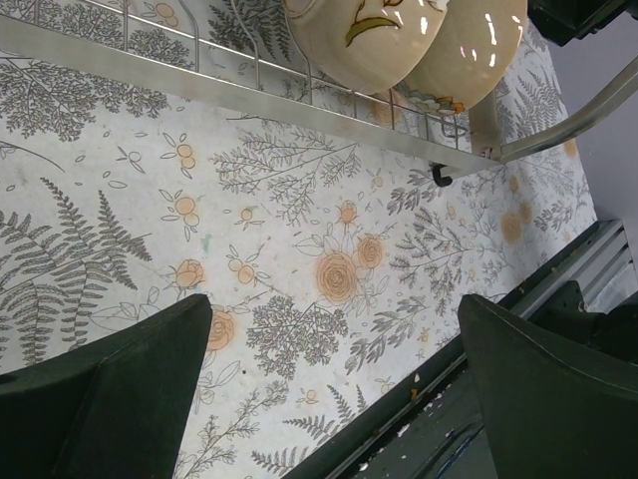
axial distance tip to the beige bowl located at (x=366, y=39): 0.161 m.
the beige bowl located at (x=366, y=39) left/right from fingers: Right: 0.015 m.
